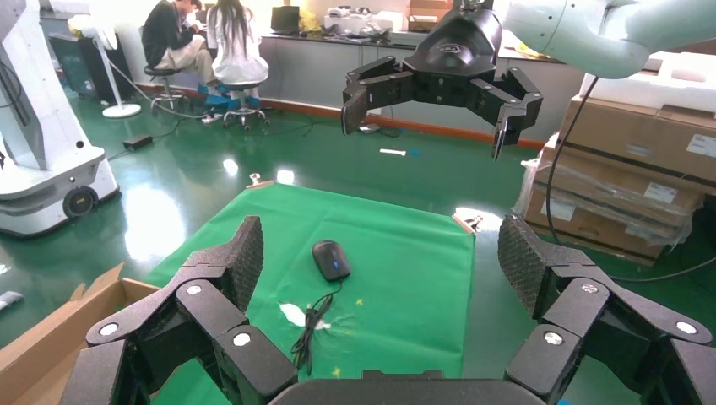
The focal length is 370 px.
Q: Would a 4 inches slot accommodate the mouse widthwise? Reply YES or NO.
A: YES.
